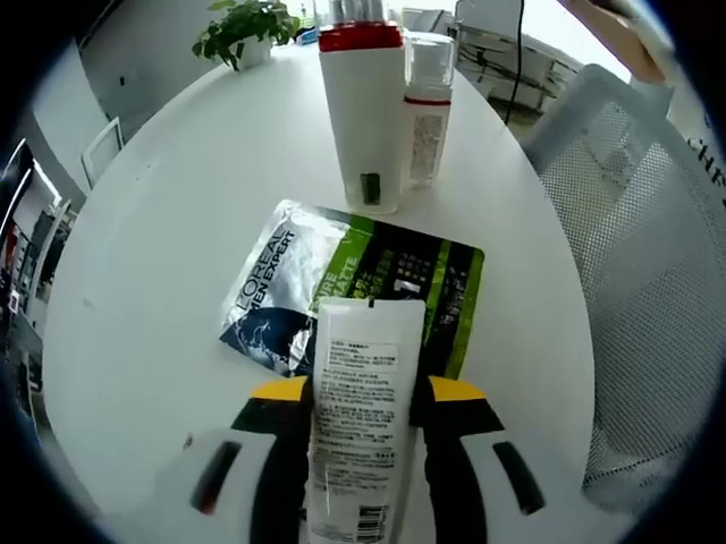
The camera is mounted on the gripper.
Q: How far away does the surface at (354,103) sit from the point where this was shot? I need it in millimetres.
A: 94 mm
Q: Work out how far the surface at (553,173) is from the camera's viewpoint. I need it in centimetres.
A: 18.8 cm
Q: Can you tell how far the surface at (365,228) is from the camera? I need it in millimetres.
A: 163 mm
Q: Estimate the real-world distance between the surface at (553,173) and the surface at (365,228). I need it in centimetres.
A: 21.9 cm
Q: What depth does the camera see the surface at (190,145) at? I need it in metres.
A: 0.275 m
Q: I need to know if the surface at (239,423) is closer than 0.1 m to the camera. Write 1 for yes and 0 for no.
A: 1
